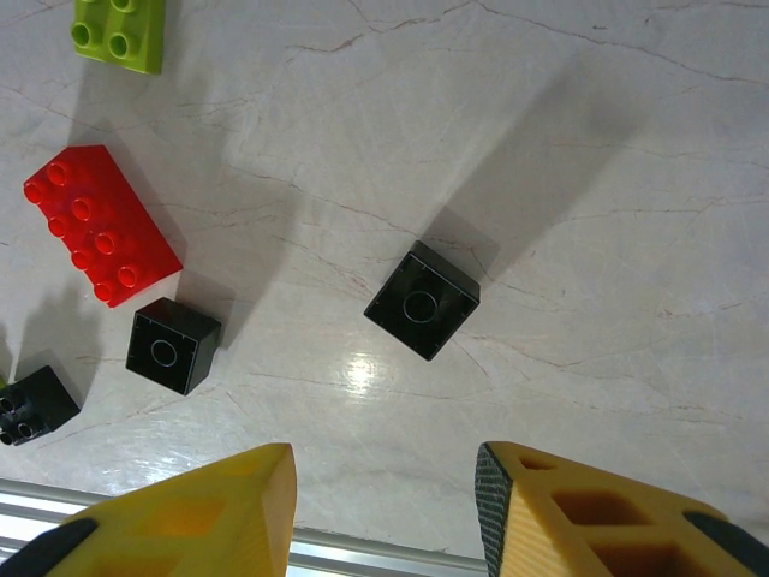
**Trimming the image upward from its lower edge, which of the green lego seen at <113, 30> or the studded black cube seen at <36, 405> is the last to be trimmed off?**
The green lego.

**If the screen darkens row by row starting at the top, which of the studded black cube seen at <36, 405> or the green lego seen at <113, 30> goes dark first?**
The green lego.

